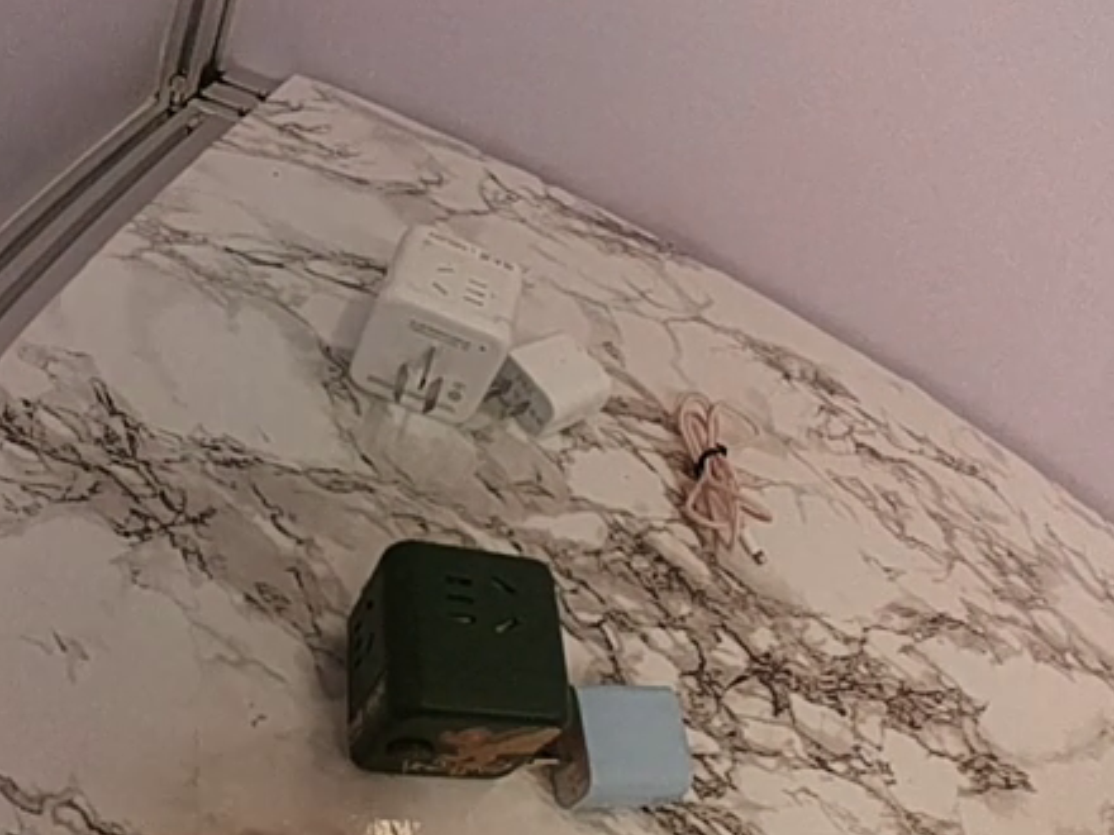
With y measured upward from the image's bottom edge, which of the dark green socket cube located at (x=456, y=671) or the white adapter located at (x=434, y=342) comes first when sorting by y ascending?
the dark green socket cube

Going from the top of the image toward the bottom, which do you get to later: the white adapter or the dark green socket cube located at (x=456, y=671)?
the dark green socket cube

